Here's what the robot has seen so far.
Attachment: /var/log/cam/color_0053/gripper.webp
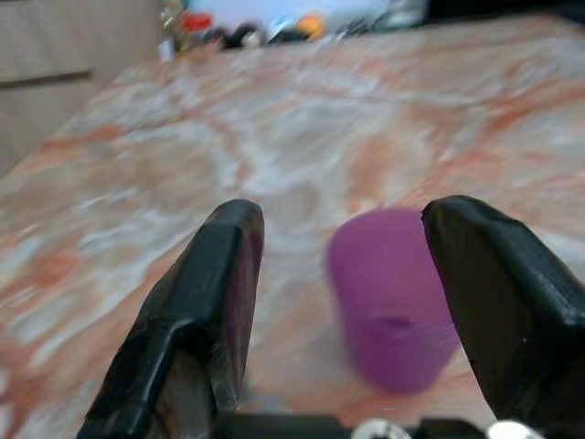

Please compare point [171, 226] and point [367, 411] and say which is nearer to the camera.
point [367, 411]
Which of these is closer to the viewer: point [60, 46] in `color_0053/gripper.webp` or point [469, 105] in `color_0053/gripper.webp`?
point [469, 105] in `color_0053/gripper.webp`
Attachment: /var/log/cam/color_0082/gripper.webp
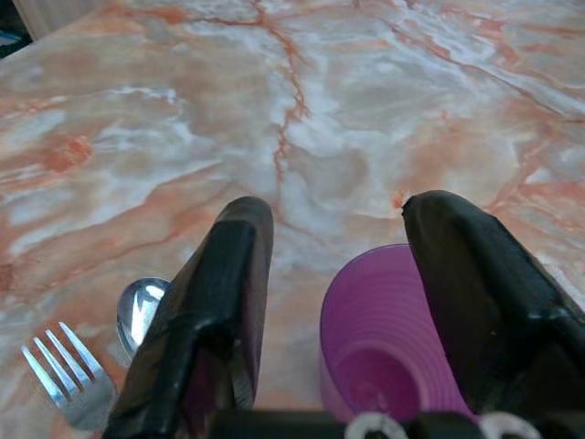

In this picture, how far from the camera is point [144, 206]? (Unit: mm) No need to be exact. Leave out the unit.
259
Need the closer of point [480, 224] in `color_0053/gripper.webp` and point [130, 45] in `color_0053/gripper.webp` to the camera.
point [480, 224] in `color_0053/gripper.webp`
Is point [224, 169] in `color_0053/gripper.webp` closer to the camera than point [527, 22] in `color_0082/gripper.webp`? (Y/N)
Y
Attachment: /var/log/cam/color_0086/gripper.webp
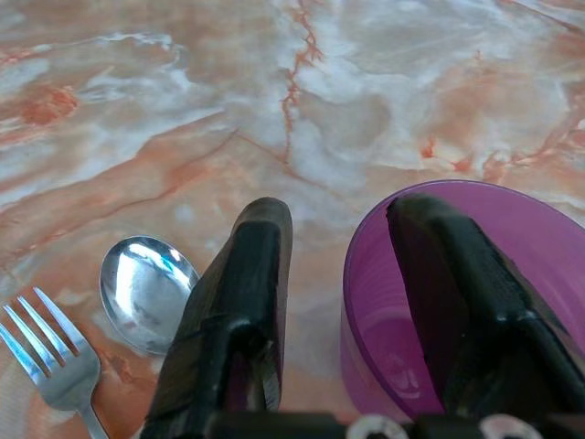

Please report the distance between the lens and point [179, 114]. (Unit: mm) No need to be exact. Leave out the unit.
254
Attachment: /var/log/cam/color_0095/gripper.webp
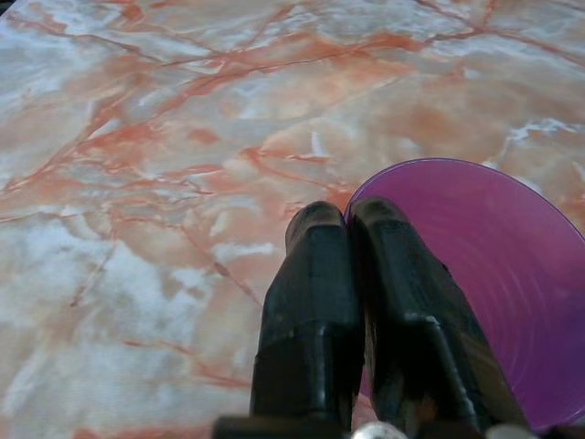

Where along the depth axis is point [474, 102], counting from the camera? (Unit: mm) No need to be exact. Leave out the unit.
338
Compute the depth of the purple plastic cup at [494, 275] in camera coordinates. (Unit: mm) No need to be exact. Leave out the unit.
133
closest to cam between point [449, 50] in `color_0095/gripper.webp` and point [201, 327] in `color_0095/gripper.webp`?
point [201, 327] in `color_0095/gripper.webp`
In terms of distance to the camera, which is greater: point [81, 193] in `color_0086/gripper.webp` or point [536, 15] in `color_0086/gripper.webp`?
point [536, 15] in `color_0086/gripper.webp`
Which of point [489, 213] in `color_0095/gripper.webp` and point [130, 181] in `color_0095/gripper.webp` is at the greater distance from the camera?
point [130, 181] in `color_0095/gripper.webp`
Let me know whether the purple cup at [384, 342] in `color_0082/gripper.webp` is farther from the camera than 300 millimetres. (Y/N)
N
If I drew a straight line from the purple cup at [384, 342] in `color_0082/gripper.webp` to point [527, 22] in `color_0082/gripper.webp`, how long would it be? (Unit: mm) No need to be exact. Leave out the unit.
568
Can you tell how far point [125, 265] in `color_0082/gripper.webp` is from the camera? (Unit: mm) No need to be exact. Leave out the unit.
227
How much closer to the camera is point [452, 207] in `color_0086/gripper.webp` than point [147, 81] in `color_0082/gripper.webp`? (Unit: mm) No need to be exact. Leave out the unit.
283
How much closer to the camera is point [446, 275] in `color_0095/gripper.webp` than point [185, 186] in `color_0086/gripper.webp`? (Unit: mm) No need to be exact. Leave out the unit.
146
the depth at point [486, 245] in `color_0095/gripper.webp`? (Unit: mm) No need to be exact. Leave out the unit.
133
